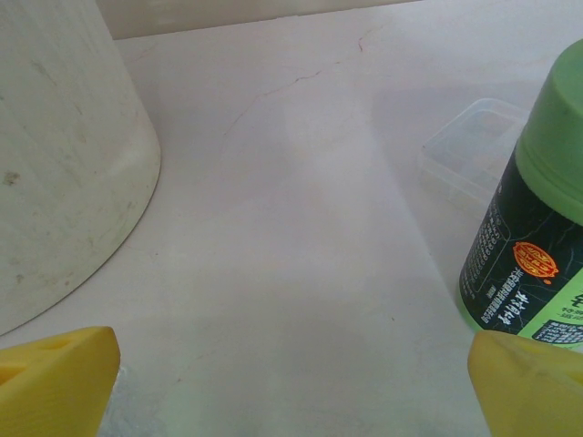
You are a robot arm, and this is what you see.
depth excess of point <199, 68> over point <507, 375>: 24 centimeters
point <507, 375> to point <281, 356> straight line: 10 centimeters
the green-capped bottle at <537, 236> z distance from camera: 10 centimeters
point <363, 376> camera depth: 14 centimeters
which farther point <284, 177> vs point <414, 75>: point <414, 75>
